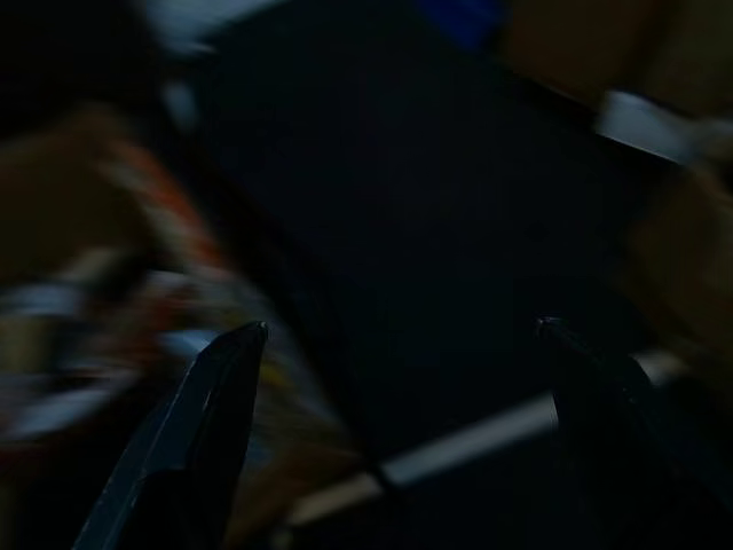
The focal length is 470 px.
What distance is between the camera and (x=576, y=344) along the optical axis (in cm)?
9.0

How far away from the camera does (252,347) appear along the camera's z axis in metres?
0.10

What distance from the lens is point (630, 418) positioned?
7.3 centimetres

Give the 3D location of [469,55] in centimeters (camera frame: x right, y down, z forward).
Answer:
(19.7, -41.3, 89.3)

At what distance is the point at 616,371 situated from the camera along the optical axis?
3.15 inches

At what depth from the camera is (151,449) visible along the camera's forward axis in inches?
2.65

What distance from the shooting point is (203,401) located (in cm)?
7.6

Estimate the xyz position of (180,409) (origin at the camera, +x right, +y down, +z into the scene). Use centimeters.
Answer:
(-3.0, 2.2, 7.4)

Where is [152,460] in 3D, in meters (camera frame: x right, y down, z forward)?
(-0.030, 0.027, 0.066)

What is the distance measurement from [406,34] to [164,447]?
0.99 metres

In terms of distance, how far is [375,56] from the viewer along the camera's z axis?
903 mm

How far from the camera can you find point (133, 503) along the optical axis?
2.40 inches

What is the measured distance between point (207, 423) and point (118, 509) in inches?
0.64

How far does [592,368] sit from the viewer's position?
0.274 feet
